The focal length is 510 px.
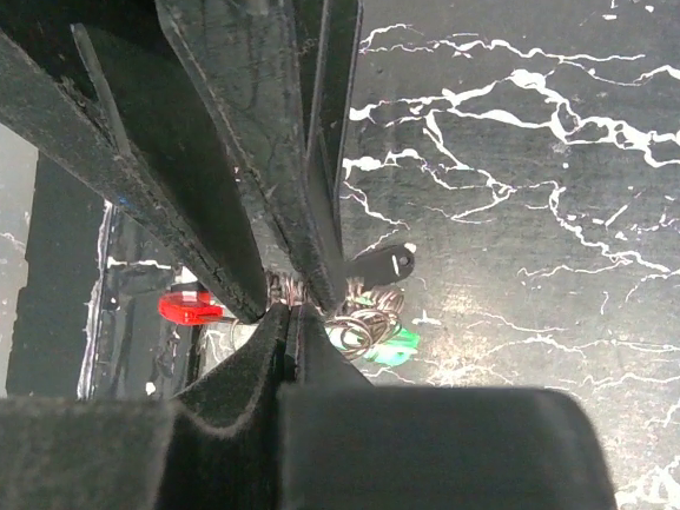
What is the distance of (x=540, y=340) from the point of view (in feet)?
0.98

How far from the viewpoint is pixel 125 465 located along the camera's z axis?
3.0 cm

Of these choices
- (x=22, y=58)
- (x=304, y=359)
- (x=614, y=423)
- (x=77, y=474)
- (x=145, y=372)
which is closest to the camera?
(x=77, y=474)

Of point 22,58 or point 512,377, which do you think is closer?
point 22,58

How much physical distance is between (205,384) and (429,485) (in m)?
0.06

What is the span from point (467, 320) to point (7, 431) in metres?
0.29

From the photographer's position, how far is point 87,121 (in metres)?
0.08

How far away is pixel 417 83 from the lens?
320mm

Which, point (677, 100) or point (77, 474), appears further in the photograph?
point (677, 100)

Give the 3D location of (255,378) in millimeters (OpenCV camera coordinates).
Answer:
(-15, 21, 87)

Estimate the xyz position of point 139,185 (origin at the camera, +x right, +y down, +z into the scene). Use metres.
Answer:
(-0.037, -0.013, 0.093)

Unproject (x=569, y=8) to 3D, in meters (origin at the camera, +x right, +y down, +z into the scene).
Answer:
(0.142, -0.153, 0.320)

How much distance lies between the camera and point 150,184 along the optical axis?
0.09 metres

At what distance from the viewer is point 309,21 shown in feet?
0.35

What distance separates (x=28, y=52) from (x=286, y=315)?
8.0 cm

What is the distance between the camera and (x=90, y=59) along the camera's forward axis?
77 mm

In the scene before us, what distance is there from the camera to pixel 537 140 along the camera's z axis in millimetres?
312

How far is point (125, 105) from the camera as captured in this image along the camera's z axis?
83mm

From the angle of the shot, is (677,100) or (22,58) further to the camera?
(677,100)

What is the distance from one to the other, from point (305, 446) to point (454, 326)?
0.28m

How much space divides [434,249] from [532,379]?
0.09m

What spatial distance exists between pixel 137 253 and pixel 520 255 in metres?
0.24

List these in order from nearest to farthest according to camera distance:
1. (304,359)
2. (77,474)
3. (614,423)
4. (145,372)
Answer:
(77,474) < (304,359) < (614,423) < (145,372)
